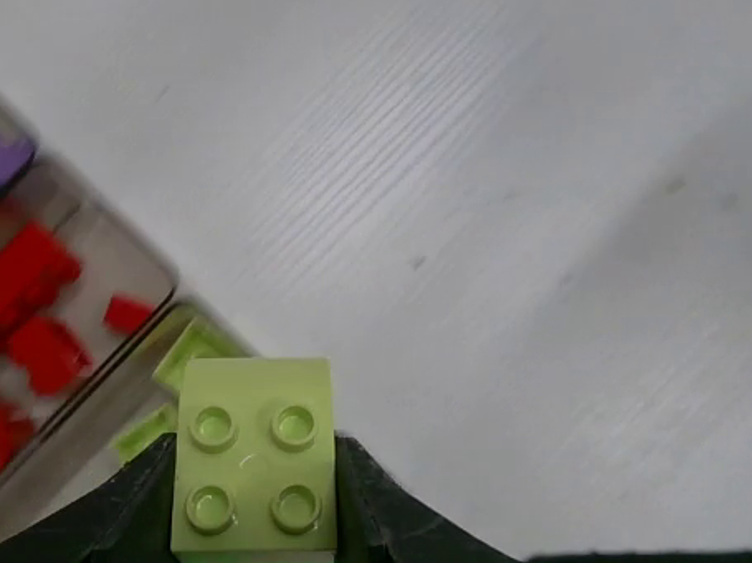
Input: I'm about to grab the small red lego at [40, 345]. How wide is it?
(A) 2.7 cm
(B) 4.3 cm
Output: A
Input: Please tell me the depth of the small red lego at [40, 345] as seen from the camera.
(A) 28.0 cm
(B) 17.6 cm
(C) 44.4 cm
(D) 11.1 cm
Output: A
